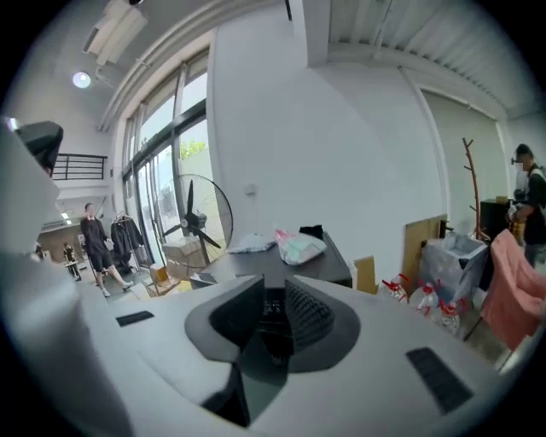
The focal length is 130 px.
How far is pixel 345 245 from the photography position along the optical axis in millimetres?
1297

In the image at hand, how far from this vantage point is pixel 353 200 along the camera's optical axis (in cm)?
121.1

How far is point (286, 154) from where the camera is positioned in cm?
128.4

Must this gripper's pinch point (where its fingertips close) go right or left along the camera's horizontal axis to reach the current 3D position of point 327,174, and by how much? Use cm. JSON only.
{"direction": "right", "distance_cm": 56.0}

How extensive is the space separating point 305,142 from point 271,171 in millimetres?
474

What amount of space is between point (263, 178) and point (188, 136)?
2.01 m

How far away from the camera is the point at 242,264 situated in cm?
64.1

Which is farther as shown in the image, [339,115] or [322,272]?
[339,115]

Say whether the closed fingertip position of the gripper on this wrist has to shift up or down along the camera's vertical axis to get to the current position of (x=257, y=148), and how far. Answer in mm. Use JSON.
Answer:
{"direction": "up", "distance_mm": 787}

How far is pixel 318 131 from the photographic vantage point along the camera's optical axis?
1.17m

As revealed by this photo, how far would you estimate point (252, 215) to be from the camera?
4.820ft

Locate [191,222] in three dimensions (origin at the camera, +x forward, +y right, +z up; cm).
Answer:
(117.3, -82.0, -7.4)

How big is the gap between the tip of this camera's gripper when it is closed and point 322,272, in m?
0.41

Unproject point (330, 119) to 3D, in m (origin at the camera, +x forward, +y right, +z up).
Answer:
(1.118, 0.609, 1.006)

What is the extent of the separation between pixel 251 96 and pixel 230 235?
1658mm

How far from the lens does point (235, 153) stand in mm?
1400

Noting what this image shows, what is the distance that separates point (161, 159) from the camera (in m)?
2.29

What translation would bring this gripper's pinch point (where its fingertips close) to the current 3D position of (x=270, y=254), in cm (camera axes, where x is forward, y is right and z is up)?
(59.7, -1.0, -17.0)

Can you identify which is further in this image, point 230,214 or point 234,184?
point 234,184

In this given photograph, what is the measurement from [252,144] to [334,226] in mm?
1274

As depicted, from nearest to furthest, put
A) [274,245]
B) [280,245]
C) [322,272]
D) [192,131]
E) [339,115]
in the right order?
[322,272] < [280,245] < [274,245] < [339,115] < [192,131]

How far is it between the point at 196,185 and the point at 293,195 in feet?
3.51

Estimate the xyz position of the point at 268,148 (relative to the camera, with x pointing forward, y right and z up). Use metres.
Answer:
(1.311, -0.051, 0.728)

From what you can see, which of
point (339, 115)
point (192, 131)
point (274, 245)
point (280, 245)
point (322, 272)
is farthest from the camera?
point (192, 131)

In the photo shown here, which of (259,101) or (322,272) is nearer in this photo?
(322,272)

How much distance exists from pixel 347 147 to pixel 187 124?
2813mm

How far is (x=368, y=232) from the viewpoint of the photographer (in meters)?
1.22
